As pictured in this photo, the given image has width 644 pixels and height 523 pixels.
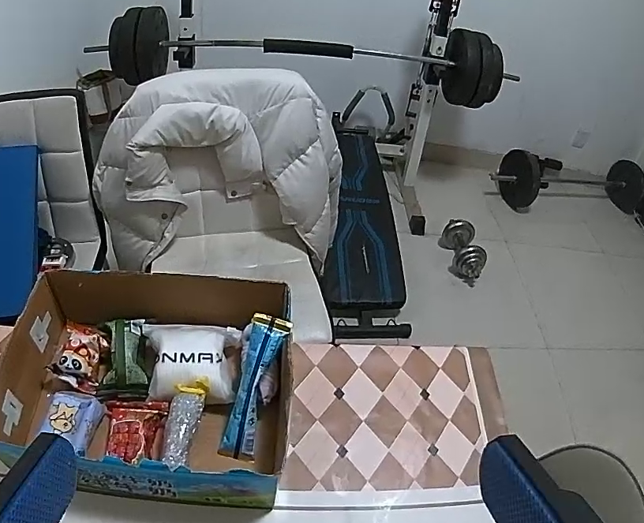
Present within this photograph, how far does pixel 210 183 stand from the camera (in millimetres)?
1115

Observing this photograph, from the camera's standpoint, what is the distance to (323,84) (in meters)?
1.996

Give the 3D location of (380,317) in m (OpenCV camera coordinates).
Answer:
(0.185, 0.176, 1.532)

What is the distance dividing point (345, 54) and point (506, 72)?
84.4 cm

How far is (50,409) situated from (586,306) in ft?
6.126

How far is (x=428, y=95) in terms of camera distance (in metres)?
1.814

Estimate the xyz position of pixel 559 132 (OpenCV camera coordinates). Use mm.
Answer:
(1211, -667, 2202)

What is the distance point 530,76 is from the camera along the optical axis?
200.1 centimetres

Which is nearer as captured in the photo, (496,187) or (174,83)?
(174,83)

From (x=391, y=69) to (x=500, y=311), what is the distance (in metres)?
1.089

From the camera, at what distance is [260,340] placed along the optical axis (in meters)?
0.507

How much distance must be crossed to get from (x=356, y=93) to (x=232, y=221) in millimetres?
1121

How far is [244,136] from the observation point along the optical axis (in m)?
1.044

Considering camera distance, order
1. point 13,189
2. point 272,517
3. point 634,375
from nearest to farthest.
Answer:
1. point 272,517
2. point 13,189
3. point 634,375

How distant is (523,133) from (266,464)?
2.199m

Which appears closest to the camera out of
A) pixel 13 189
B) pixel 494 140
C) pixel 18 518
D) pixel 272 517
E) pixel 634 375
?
pixel 18 518

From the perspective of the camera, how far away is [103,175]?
3.383 ft

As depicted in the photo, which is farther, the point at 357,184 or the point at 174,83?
the point at 357,184

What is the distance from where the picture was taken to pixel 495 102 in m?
2.102

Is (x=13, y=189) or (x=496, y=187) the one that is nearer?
(x=13, y=189)

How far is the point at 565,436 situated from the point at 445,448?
1.005 metres

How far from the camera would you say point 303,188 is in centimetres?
109.8

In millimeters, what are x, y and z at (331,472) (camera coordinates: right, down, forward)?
(13, 240, 519)
